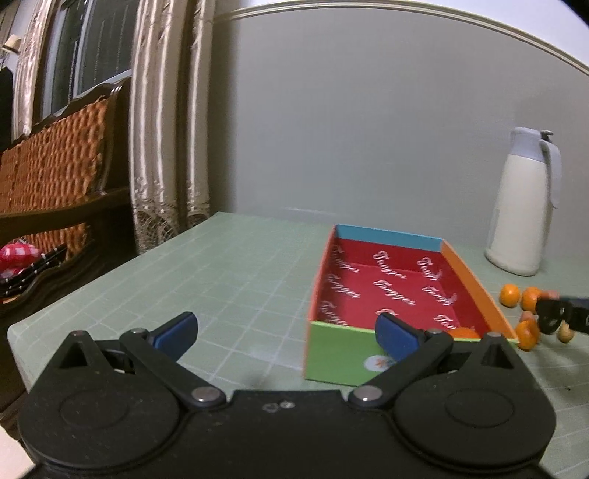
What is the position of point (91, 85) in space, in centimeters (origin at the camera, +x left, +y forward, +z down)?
(98.0, 89.7, -81.5)

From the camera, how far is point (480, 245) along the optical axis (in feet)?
1.716

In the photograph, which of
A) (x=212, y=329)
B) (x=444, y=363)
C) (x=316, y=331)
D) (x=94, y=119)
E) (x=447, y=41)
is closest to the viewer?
(x=444, y=363)

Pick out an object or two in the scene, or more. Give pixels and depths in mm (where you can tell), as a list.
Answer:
- colourful cardboard box (401, 291): 326 mm
- wooden bench (55, 192)

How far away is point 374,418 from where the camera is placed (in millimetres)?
51

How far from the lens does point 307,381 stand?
19.5 centimetres

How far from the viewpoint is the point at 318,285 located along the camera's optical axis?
0.231 meters

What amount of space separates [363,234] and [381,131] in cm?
28.6

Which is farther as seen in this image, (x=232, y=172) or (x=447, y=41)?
(x=232, y=172)

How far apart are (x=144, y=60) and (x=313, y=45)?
400 millimetres

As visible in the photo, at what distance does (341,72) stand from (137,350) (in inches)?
24.52

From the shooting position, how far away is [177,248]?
0.429 m

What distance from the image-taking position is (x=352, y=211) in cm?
60.2

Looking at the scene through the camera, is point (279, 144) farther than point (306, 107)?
Yes

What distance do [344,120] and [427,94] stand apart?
19.6 centimetres

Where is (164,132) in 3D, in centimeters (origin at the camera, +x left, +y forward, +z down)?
(27.5, 51.9, -25.9)

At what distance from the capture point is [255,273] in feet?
1.188

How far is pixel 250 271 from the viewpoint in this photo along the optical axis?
36.8 centimetres
